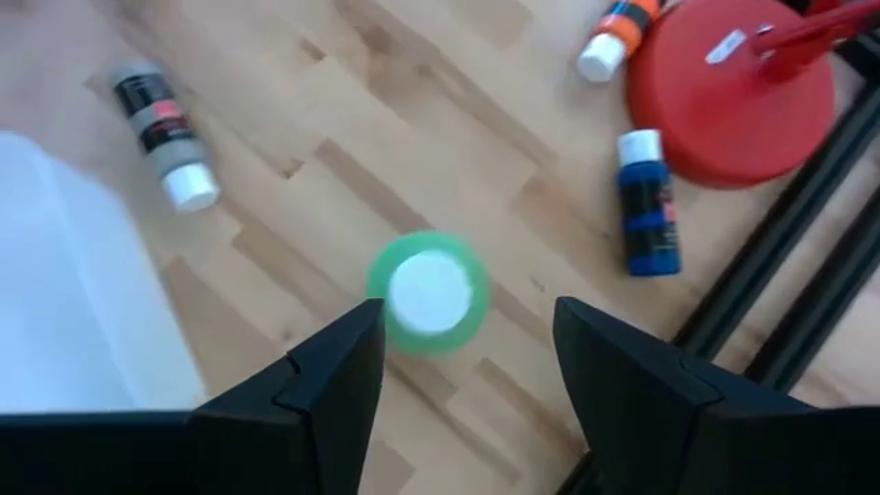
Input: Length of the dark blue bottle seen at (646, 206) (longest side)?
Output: Roughly 3.9 in
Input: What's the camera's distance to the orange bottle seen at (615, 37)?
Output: Roughly 12.2 in
